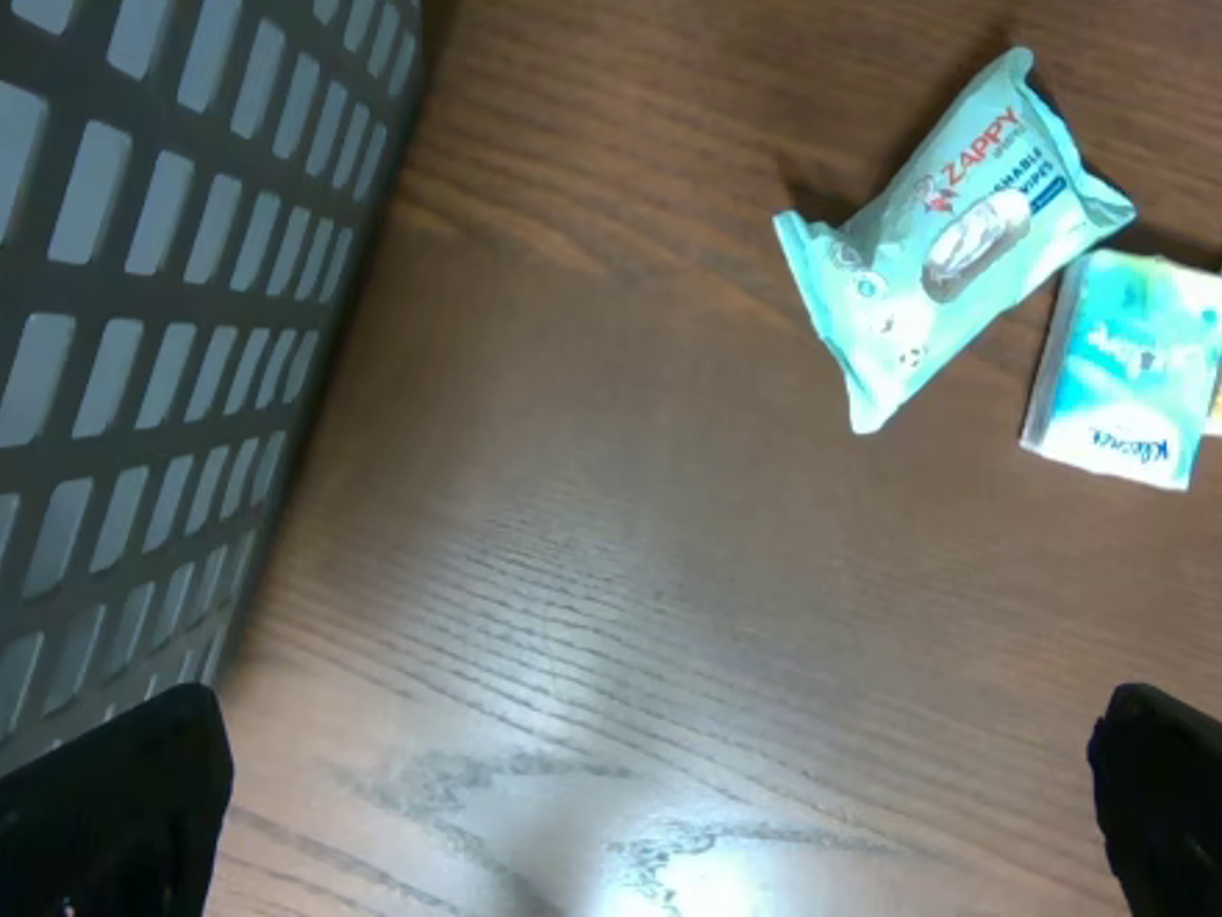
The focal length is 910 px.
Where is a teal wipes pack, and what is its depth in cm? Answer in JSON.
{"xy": [992, 209], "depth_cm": 29.6}
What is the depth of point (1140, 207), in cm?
32.8
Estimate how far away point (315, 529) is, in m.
0.357
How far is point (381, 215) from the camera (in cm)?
35.0
